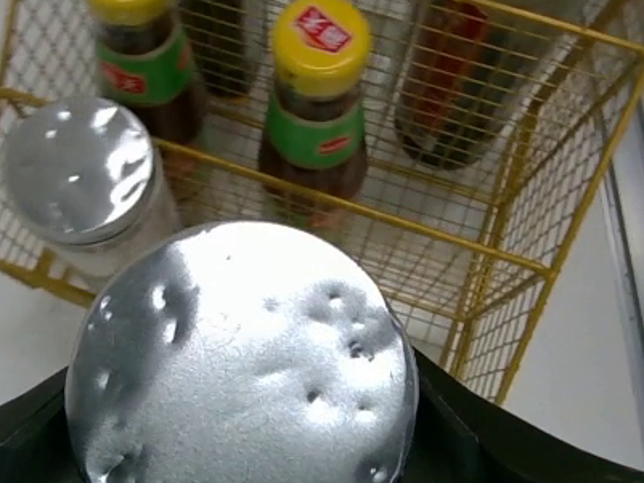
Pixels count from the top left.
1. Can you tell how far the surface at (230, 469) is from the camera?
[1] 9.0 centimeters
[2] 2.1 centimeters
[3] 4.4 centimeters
1
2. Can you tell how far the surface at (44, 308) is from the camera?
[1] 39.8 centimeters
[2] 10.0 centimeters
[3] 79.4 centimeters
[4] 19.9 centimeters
1
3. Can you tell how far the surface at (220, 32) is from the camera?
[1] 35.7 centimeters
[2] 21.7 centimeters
1
